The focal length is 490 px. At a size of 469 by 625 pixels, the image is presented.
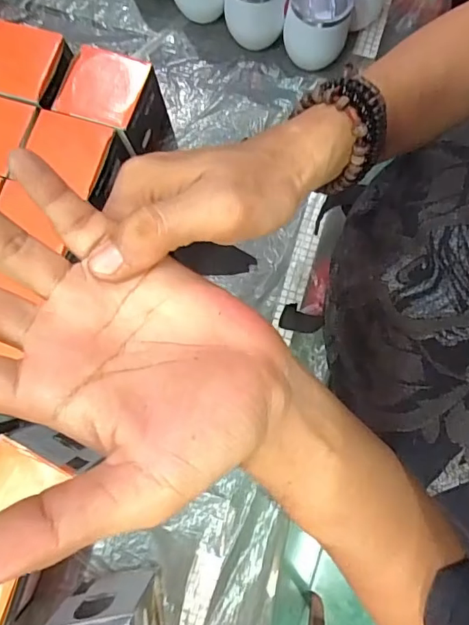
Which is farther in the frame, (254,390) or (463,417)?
(463,417)

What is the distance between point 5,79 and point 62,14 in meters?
0.236

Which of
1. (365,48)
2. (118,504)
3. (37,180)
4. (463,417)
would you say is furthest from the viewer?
(365,48)

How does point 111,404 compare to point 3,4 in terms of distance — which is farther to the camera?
point 3,4

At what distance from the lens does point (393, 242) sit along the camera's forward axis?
1.142 feet

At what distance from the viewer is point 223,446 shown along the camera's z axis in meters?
0.185

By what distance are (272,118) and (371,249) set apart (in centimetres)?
37.8

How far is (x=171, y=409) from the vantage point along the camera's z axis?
0.610 ft

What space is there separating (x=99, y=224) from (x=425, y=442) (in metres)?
0.199

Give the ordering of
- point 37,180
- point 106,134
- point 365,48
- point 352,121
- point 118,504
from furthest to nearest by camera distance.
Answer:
point 365,48 → point 106,134 → point 352,121 → point 37,180 → point 118,504

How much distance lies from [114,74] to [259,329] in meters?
0.461

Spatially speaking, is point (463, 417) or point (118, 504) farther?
point (463, 417)

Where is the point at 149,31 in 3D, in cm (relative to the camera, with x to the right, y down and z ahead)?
(-12.7, -42.0, 68.2)

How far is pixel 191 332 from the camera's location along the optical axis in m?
0.209

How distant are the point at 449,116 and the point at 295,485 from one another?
262mm

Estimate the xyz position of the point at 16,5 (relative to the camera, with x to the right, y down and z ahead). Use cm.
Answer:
(-33.2, -46.7, 69.6)

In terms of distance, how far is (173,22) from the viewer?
0.688 meters

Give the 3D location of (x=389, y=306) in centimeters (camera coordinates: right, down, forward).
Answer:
(9.7, -0.5, 30.4)

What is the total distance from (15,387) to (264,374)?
9.4 centimetres

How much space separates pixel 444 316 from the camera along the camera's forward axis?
0.263 m

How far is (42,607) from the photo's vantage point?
561mm

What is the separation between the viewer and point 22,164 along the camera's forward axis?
18.6cm

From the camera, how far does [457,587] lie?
0.282m
